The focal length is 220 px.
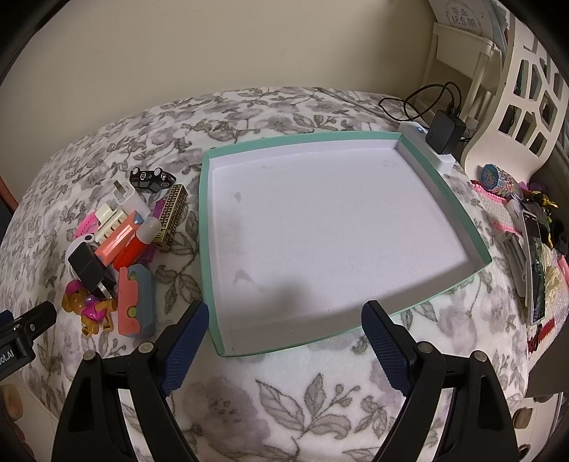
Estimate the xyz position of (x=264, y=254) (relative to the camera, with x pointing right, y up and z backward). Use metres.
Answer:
(-0.017, -0.010, -0.203)

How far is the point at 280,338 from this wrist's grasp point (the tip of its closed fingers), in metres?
0.054

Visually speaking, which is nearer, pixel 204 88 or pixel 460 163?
pixel 460 163

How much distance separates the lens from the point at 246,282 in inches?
7.46

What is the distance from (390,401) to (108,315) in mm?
281

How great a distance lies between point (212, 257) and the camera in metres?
0.202

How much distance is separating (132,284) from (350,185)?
0.860 feet

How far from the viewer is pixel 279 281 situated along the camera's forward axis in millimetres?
190

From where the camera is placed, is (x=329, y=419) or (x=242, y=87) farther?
(x=242, y=87)

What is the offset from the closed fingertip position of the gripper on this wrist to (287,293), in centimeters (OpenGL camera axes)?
(0.2, -0.6, -5.5)

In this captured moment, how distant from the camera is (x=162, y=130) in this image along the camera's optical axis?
0.342 meters

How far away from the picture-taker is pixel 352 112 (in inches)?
13.94

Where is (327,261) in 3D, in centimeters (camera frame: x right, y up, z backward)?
(4.1, -1.6, -19.9)

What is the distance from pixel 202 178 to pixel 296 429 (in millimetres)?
256

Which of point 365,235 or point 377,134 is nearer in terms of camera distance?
point 365,235

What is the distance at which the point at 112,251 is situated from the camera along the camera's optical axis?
179mm

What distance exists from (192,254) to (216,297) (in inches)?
2.11

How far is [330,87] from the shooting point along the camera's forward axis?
451 mm

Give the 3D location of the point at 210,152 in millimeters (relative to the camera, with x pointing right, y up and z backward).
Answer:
(-94, 118, -252)

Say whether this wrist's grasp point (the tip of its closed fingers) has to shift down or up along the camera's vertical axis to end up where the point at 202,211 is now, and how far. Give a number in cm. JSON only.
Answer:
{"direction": "up", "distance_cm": 6.8}

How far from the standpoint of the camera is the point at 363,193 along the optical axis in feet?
0.792

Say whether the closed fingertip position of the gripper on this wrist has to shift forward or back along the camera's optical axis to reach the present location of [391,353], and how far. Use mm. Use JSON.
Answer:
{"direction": "back", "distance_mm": 57}

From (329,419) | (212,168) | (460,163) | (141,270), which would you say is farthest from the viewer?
(460,163)

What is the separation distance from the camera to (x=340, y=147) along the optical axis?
28.0 cm

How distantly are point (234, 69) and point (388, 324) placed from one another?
58.2cm

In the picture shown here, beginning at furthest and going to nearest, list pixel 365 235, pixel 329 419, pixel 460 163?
pixel 460 163 > pixel 365 235 > pixel 329 419

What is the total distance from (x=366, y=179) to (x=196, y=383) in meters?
0.287
